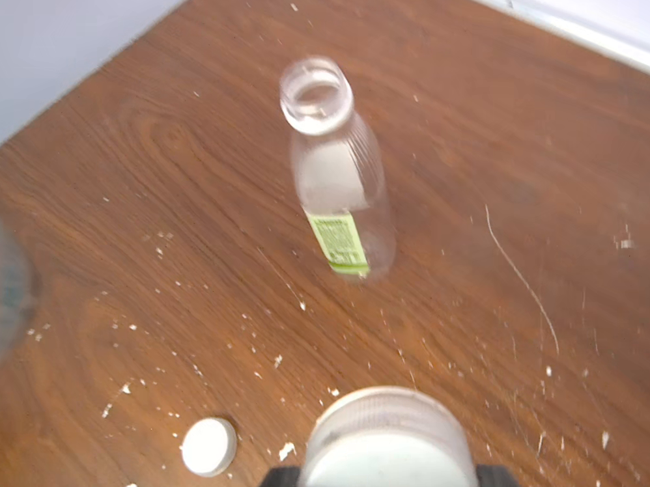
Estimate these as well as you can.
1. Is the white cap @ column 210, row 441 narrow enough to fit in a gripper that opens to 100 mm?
Yep.
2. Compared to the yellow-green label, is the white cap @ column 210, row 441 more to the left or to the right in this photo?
Left.
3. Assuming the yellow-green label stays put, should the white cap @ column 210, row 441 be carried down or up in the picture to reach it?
Up.
